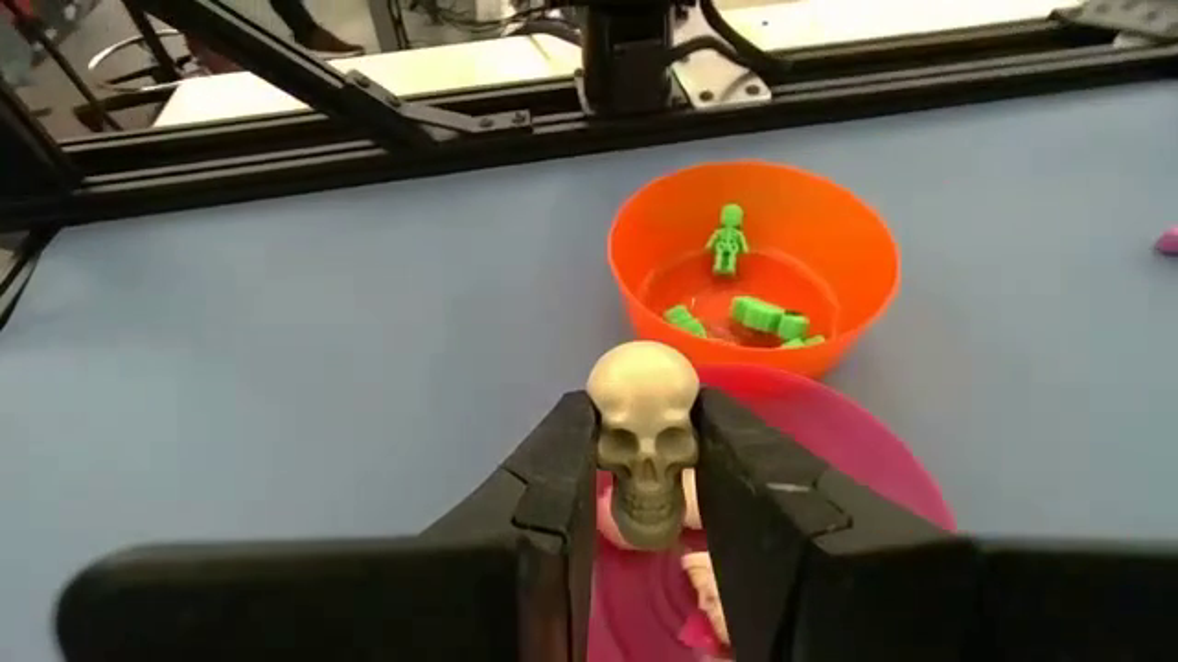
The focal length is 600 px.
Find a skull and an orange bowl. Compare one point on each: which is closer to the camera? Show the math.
Skull: at (645, 379), depth ≈ 9.7 cm
Orange bowl: at (819, 263), depth ≈ 28.1 cm
Comparison: 9.7 < 28.1
Answer: skull
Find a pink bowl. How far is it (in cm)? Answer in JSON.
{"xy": [645, 596], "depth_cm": 19.3}
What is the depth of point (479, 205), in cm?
35.1
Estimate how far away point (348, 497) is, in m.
0.23
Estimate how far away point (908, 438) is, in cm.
23.5
